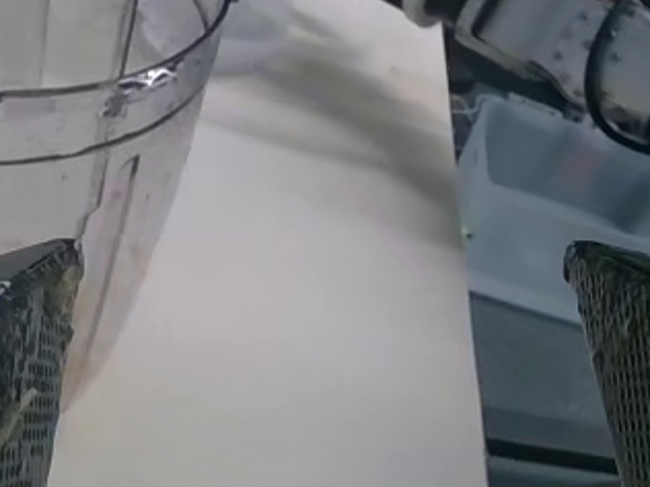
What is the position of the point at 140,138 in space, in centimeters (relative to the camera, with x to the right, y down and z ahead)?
(-4.2, -2.4, 18.0)

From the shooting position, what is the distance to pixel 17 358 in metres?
0.074

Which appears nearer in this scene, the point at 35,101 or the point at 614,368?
the point at 614,368

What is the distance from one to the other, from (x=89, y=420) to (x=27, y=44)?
0.138 metres

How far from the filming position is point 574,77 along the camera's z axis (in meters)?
0.422

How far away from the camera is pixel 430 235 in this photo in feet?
1.439

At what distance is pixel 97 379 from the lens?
31.1cm

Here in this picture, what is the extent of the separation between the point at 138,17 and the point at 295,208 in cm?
19.0

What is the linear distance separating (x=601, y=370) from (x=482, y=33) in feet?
1.240

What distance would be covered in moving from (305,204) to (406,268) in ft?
0.198

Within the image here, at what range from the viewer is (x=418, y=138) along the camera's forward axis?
1.635ft

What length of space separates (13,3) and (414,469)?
231mm

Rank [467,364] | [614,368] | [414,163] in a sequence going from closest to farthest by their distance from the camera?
[614,368], [467,364], [414,163]

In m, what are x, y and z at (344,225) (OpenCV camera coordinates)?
(0.008, -0.010, 0.422)

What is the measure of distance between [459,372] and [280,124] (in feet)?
0.573

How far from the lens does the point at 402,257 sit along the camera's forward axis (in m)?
0.419

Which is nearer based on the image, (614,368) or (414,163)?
(614,368)

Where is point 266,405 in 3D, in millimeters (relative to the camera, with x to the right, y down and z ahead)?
(-25, 65, 330)

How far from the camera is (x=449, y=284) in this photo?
41.7cm

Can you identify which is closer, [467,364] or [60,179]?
[60,179]

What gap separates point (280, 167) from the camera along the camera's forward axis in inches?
17.19

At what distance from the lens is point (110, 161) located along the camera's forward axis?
17.9cm

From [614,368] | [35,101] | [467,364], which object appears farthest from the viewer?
[467,364]
